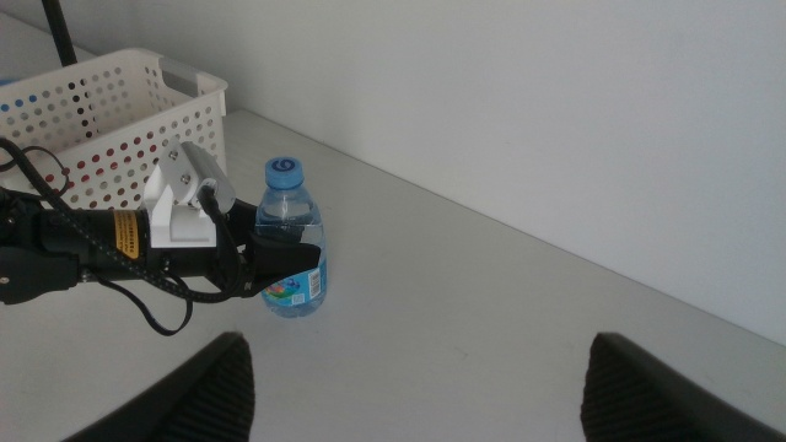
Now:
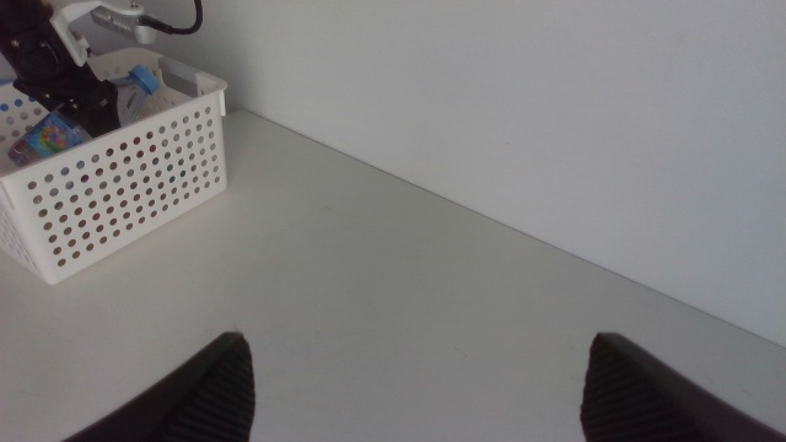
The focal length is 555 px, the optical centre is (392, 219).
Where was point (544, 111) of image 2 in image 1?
[544, 111]
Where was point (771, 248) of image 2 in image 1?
[771, 248]
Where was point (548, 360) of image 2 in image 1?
[548, 360]
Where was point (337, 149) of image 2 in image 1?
[337, 149]
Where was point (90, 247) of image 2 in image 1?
hidden
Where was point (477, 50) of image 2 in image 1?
[477, 51]
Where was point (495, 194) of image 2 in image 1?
[495, 194]
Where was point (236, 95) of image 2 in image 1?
[234, 94]
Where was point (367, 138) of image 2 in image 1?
[367, 138]
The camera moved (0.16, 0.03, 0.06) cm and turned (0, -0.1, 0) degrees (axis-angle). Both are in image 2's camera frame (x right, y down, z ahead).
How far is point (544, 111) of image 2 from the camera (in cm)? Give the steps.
In image 1: (544, 111)
Lens distortion: small
Without the rotation = (544, 111) rotated by (0, 0.1, 0) degrees = (545, 111)
Disparity in x = 545 − 544 = 1 px, too small to triangulate
Depth by eye ≈ 58.5 cm
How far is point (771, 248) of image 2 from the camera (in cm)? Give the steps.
In image 1: (771, 248)
Lens distortion: small
Without the rotation = (771, 248) rotated by (0, 0.1, 0) degrees = (772, 248)
Disparity in x = 772 − 771 = 1 px, too small to triangulate
Depth by eye ≈ 52.1 cm
